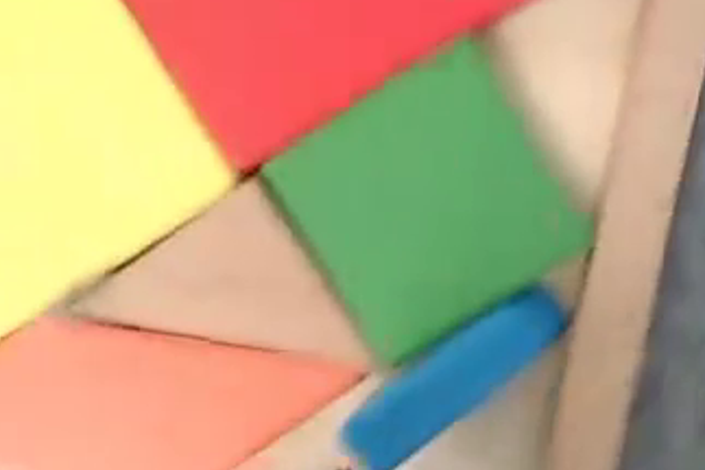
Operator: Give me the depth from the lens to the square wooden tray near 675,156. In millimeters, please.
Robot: 153 millimeters
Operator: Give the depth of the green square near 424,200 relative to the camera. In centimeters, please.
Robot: 15.5 centimeters
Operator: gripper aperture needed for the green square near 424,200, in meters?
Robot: 0.040 meters
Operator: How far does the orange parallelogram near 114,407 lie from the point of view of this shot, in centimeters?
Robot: 16.0 centimeters
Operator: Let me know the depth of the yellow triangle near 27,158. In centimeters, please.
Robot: 15.8 centimeters
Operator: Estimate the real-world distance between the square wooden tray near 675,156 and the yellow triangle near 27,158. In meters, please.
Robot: 0.102 meters
